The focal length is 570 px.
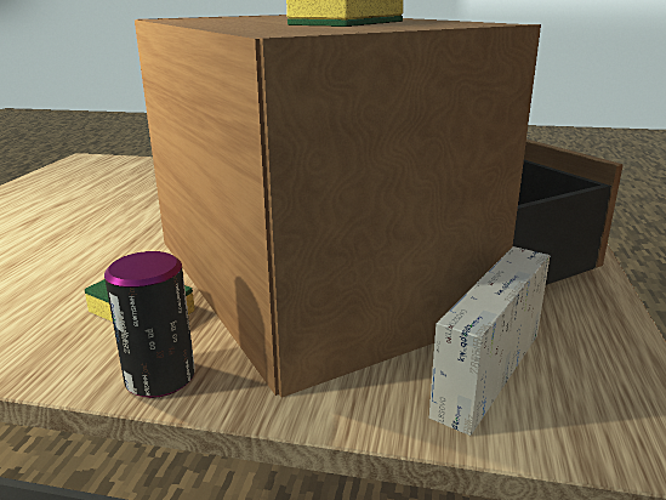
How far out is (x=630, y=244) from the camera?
2601 mm

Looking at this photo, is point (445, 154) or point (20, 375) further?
point (20, 375)

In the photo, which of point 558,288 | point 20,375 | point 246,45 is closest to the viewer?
point 246,45

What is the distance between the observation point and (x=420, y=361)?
0.575 meters

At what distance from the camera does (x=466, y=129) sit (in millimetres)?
518

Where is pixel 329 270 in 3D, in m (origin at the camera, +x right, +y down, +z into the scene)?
(-0.003, 0.017, 0.498)

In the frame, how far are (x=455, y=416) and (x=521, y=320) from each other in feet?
0.382

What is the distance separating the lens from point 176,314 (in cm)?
50.3

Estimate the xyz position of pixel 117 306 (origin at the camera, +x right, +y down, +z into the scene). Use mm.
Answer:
(-185, 48, 485)

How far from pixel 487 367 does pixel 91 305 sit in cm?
44.5

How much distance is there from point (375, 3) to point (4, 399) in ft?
1.685

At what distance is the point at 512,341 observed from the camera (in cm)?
52.4

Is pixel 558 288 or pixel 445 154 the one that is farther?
pixel 558 288

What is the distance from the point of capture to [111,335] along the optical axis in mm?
620

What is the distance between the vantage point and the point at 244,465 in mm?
1412

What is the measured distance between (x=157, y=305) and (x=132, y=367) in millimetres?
68

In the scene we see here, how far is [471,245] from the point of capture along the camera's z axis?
578mm
